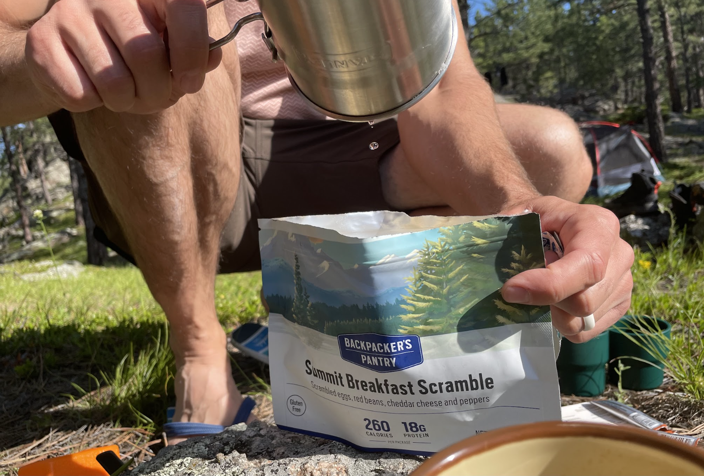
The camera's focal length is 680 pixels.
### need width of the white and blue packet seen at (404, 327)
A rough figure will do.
~22 cm

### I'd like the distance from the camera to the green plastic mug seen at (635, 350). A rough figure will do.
~78 cm

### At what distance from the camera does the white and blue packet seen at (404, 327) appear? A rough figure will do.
~51 cm

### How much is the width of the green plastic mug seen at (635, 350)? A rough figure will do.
~8 cm

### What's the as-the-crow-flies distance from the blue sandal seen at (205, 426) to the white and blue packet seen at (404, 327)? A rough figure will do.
~28 cm

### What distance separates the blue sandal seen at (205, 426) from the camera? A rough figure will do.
~69 cm

